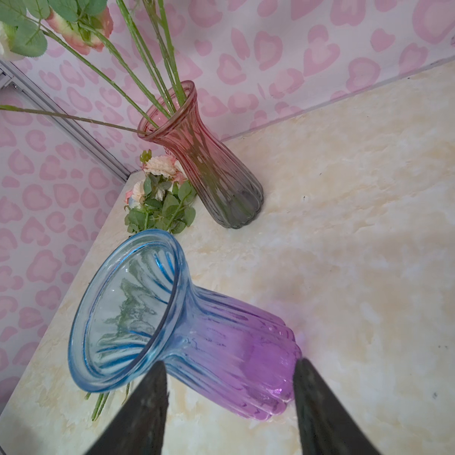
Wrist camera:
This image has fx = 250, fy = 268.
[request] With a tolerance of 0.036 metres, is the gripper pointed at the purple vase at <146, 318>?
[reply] no
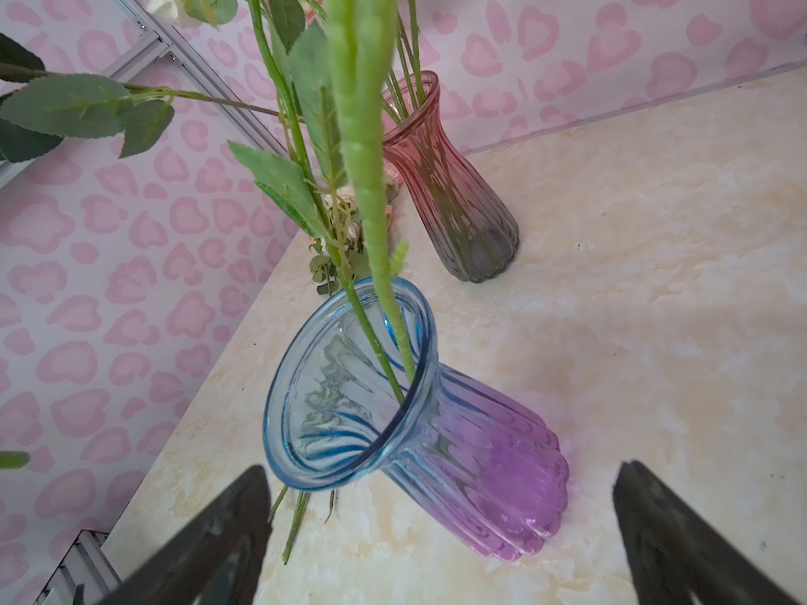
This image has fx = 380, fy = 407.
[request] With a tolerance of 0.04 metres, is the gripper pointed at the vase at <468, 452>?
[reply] no
